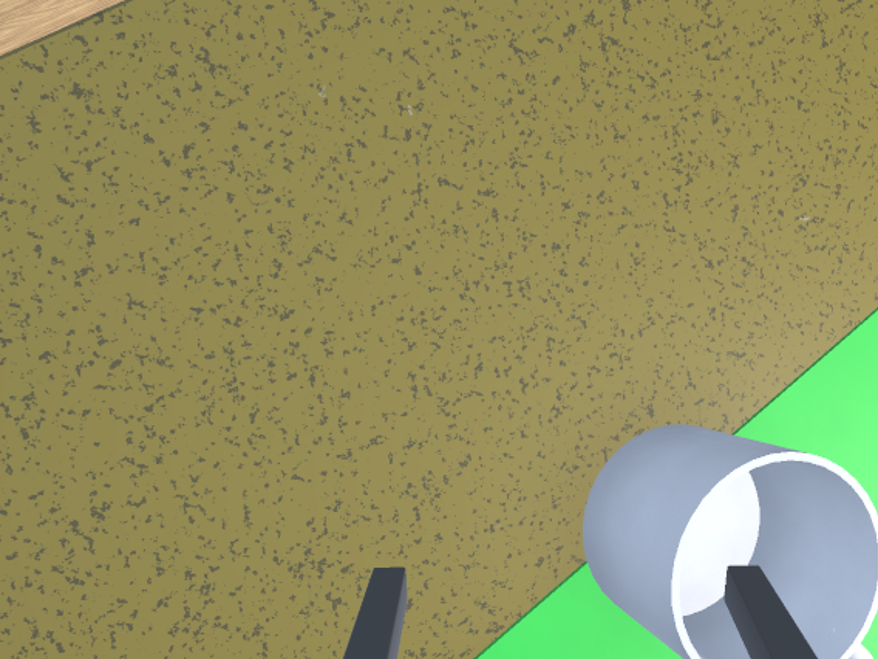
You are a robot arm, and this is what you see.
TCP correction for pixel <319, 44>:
8 centimeters to the left / 13 centimeters up
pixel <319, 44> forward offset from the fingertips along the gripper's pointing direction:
16 centimeters
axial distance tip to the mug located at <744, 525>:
15 centimeters
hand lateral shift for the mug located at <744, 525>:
10 centimeters to the right
